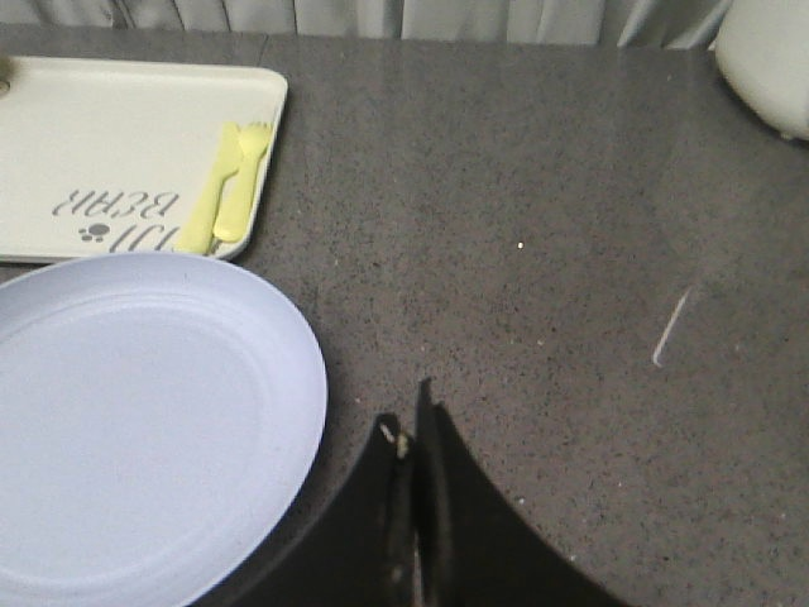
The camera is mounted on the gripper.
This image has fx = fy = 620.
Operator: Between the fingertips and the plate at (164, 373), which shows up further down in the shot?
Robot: In the shot, the fingertips appear further down.
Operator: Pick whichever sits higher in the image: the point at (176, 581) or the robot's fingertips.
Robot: The robot's fingertips are higher in the image.
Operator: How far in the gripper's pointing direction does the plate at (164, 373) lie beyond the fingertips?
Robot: That'd be 8.7in.
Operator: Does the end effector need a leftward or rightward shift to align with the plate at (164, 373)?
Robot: left
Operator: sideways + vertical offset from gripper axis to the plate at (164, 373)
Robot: It's 5.5in left and 4.0in down.
